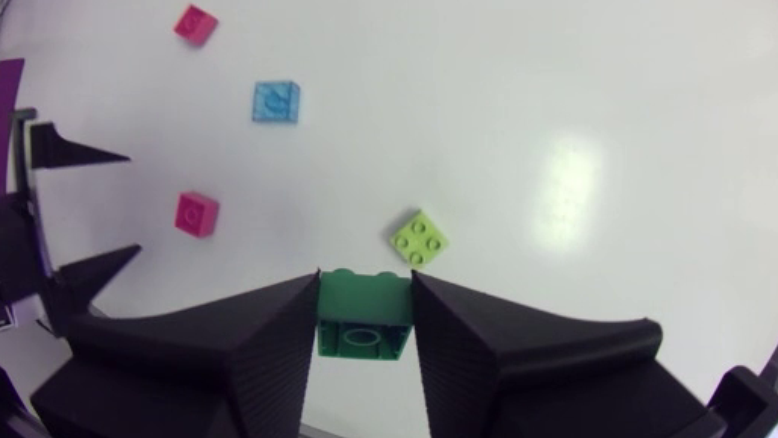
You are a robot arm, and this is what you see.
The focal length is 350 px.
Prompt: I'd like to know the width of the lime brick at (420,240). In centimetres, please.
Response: 3.3

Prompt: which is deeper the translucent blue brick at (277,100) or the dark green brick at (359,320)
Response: translucent blue brick

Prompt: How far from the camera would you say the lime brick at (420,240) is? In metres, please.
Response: 0.242

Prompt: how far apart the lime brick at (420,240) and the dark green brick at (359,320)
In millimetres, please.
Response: 146

